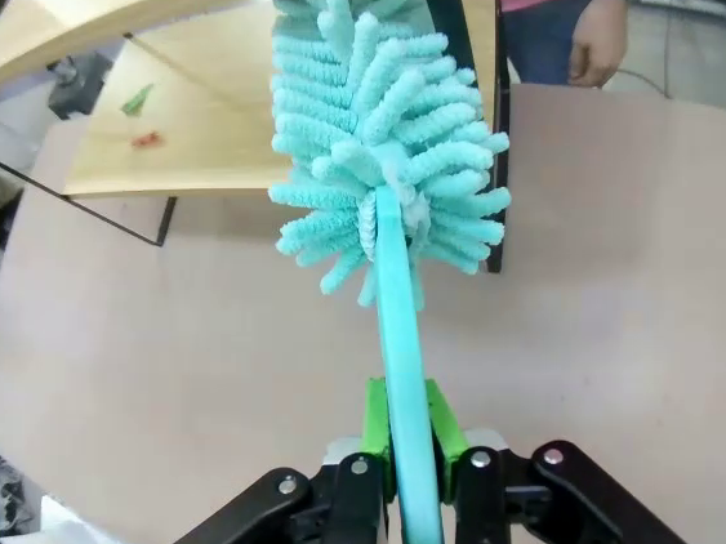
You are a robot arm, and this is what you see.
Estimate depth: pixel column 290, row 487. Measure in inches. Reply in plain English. The estimated depth of pixel column 290, row 487 from the camera is 3.8 in.
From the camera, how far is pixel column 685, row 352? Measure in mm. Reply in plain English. In camera coordinates, pixel column 685, row 352 has a depth of 339 mm.
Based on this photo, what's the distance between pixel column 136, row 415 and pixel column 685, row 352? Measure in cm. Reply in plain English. The estimated distance from pixel column 685, row 352 to pixel column 136, row 415 is 57.2 cm.
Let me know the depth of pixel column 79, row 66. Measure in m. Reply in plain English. Pixel column 79, row 66 sits 1.517 m from the camera.
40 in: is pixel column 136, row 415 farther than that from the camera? no
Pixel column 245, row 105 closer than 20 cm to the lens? no
